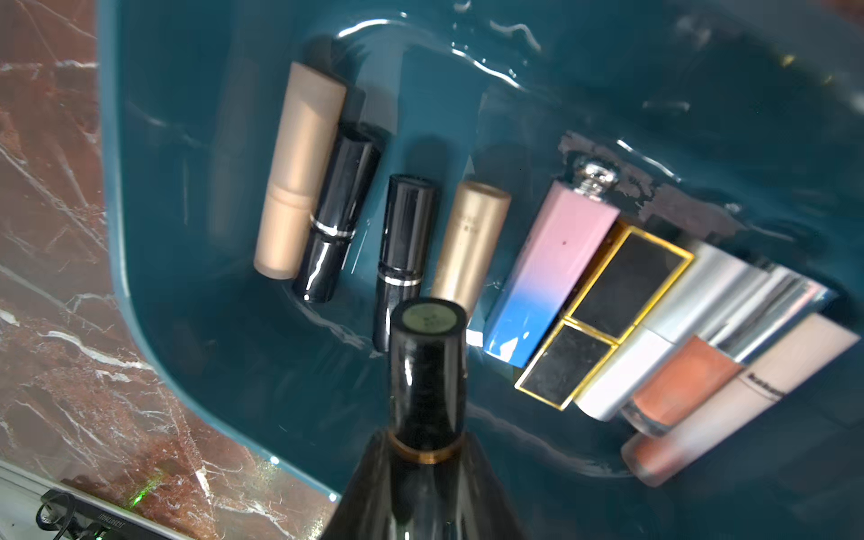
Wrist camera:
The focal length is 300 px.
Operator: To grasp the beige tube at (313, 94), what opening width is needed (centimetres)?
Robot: 2.1 cm
